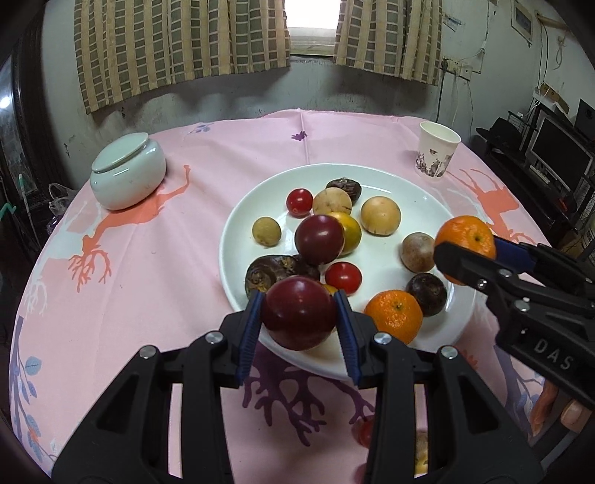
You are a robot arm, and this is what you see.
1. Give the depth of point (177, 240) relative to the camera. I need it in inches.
9.2 inches.
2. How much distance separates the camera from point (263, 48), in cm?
Depth: 56.5 centimetres.
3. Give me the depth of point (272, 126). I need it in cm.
The depth is 42.5 centimetres.
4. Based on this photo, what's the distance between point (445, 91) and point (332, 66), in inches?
About 22.8 inches apart.
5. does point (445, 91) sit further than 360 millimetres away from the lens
Yes.
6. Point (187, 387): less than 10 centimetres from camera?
Yes.
